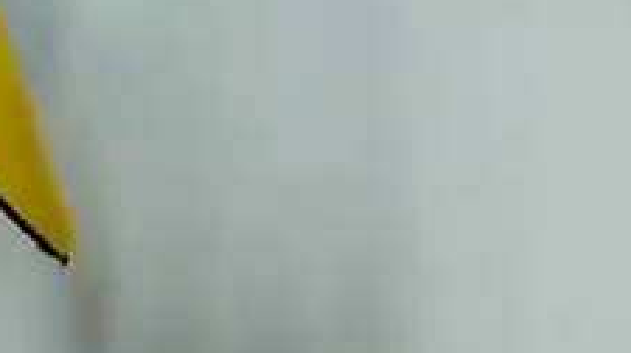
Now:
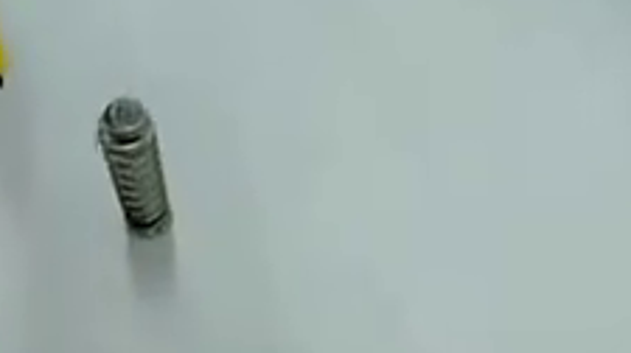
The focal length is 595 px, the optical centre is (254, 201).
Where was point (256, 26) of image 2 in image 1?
[463, 119]
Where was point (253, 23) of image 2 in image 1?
[460, 112]
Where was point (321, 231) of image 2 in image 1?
out of view
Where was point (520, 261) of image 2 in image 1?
out of view
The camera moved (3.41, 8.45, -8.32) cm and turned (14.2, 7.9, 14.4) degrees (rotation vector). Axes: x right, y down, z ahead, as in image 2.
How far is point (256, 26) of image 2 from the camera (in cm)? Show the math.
Match in image 1: (463, 119)
Lens distortion: too large to triangulate
Estimated depth ≈ 25.7 cm
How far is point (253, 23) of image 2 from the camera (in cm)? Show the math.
Match in image 1: (460, 112)
Lens distortion: too large to triangulate
Estimated depth ≈ 25.8 cm
